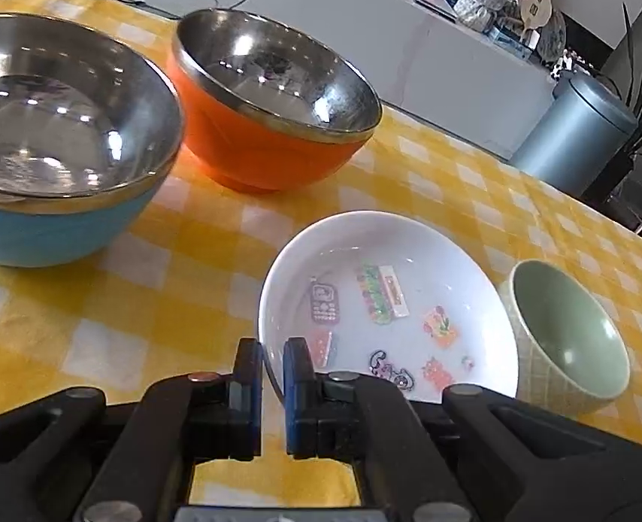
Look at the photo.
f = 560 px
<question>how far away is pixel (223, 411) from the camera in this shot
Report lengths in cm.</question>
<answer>10.3</answer>
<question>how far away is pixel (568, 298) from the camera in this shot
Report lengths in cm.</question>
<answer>34.0</answer>
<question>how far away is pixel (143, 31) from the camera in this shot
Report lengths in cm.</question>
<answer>41.7</answer>
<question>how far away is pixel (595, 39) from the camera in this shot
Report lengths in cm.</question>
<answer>175.6</answer>
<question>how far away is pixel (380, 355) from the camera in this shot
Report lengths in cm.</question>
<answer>19.9</answer>
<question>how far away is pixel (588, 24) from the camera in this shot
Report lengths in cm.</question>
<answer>171.9</answer>
